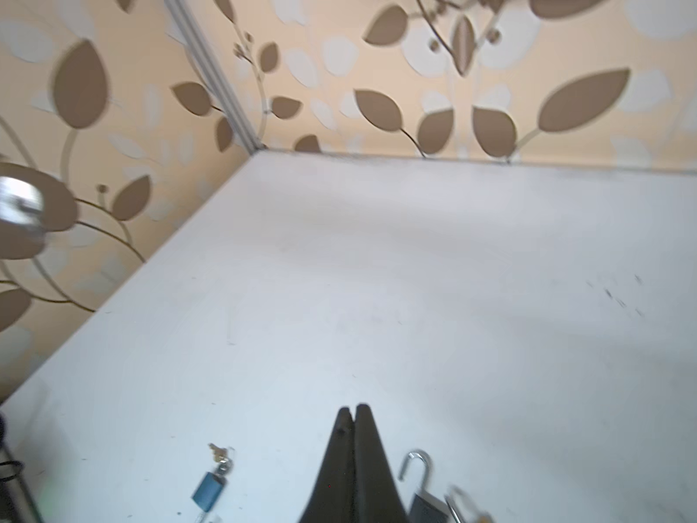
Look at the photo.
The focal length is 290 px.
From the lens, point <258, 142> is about 851 mm away.
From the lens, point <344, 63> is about 552 mm away.
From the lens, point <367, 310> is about 406 mm away.
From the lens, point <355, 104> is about 605 mm away.
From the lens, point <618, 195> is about 399 mm away.
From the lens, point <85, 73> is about 555 mm away.
